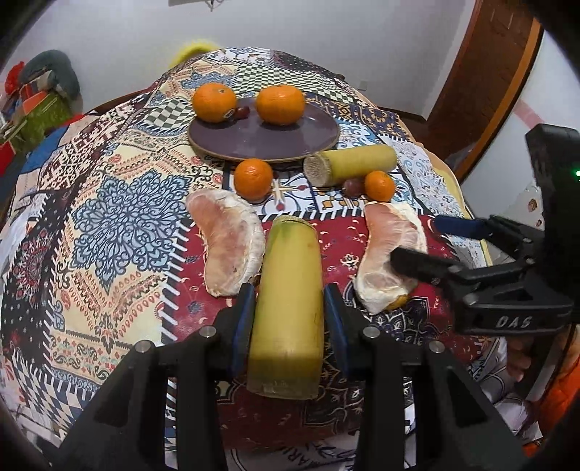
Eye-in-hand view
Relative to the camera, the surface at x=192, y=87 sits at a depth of 357 millimeters.
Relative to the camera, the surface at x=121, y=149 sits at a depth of 197 millimeters.
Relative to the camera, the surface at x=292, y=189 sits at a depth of 210 millimeters.
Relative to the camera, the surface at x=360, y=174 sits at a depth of 214 millimeters.
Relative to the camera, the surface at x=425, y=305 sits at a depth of 143 millimeters.
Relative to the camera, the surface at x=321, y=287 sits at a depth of 122 millimeters.
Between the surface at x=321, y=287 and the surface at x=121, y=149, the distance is 269 millimeters.
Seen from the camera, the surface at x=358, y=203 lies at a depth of 209 millimeters.
